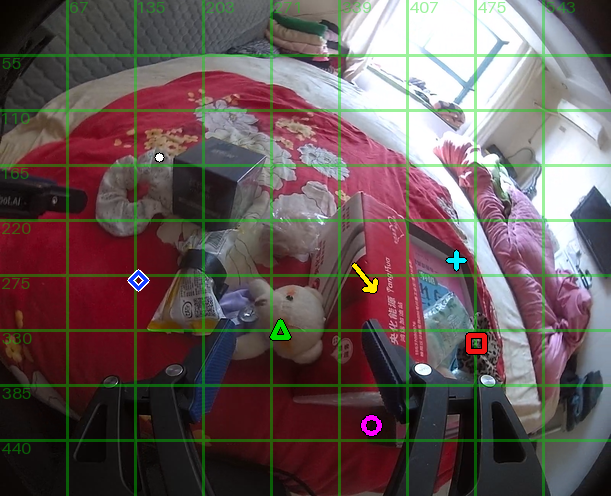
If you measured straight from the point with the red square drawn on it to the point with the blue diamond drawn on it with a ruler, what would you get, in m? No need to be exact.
0.35 m

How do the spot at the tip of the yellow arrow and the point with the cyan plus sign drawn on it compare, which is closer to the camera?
the spot at the tip of the yellow arrow

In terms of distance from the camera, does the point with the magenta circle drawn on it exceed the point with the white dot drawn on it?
no

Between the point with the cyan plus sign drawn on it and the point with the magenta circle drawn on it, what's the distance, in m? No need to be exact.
0.35 m

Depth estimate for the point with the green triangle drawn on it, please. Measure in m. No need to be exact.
0.15 m

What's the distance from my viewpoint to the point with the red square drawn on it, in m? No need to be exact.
0.20 m

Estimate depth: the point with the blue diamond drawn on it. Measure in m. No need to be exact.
0.17 m

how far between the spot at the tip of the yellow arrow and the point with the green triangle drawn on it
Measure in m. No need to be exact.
0.07 m

